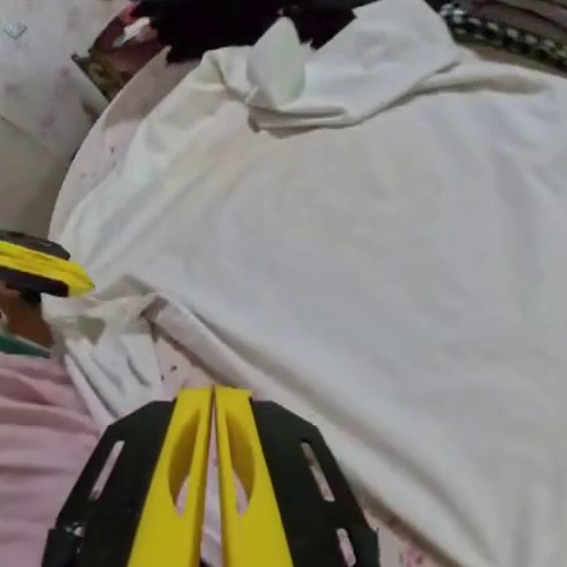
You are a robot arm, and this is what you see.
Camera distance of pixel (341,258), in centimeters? 39.6 cm or so.
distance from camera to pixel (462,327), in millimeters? Roughly 317 mm from the viewpoint.
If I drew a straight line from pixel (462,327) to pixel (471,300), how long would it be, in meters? Close to 0.029 m.
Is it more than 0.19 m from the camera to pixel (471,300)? Yes.
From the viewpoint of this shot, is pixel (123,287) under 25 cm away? No.
